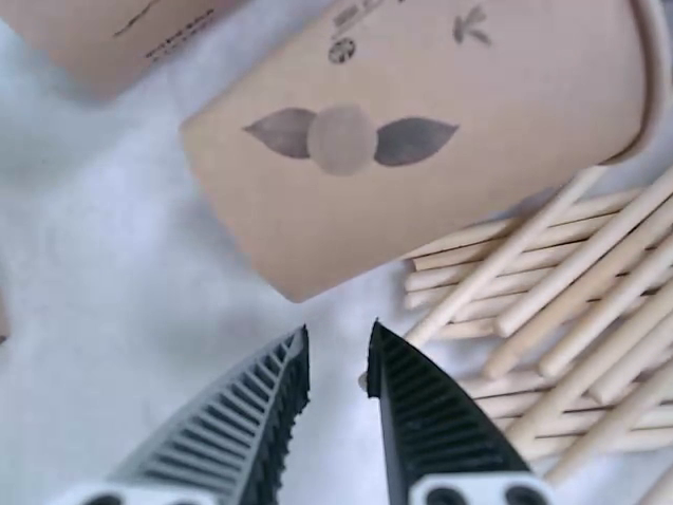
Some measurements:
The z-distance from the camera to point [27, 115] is 16 centimeters.
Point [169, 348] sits 14 centimeters from the camera.
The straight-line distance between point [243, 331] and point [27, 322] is 7 centimeters.
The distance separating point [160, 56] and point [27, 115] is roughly 5 centimeters.
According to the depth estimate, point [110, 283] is 15 centimeters from the camera.
